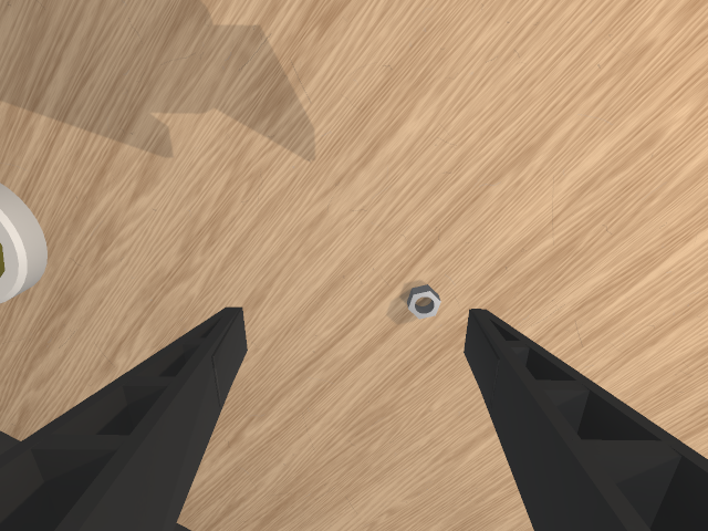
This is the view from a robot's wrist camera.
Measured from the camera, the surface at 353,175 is 9 inches away.
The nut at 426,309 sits 10 inches from the camera.
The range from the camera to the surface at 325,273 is 10 inches.
